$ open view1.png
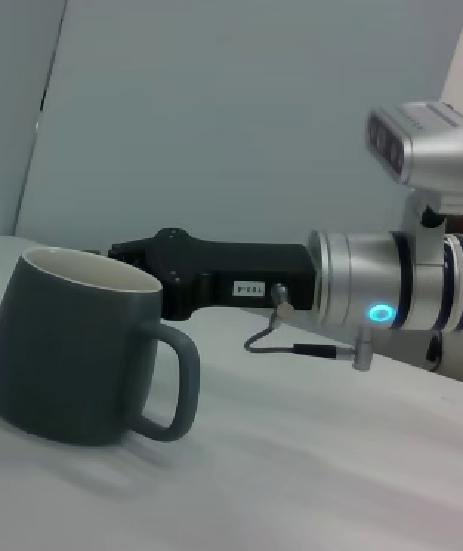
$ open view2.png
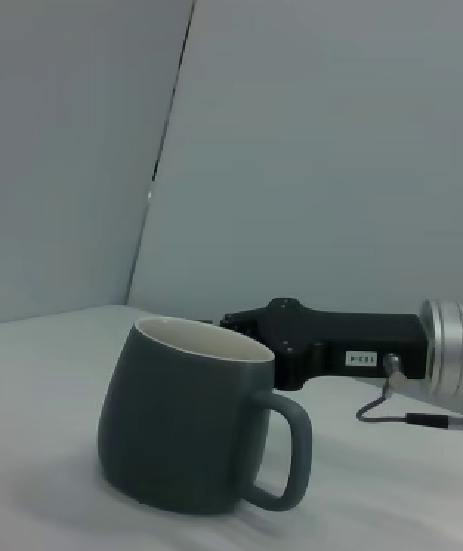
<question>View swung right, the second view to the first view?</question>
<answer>yes</answer>
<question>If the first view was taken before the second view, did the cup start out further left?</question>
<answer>yes</answer>
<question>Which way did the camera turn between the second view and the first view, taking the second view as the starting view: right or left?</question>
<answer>right</answer>
